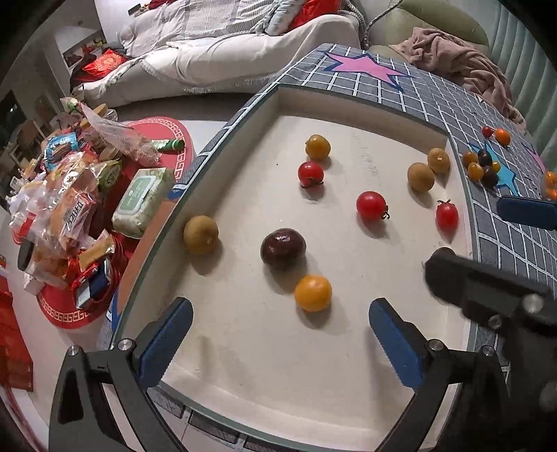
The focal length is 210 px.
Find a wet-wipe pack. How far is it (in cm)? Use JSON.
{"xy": [143, 198], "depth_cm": 34.5}
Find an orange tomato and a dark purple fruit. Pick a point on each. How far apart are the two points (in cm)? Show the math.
Orange tomato: at (312, 293), depth ~ 11.4 cm
Dark purple fruit: at (283, 249), depth ~ 12.1 cm
Offset in the image plane ~ 2.9 cm
Depth offset = 12.1 - 11.4 = 0.7 cm
Straight-line distance = sqrt(offset in the image plane**2 + depth offset**2) = sqrt(2.9**2 + 0.7**2) = 3.0 cm
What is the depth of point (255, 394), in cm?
10.4
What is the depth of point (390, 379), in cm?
10.2
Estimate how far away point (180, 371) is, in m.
0.109
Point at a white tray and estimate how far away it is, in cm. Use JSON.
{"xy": [348, 400], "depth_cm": 9.9}
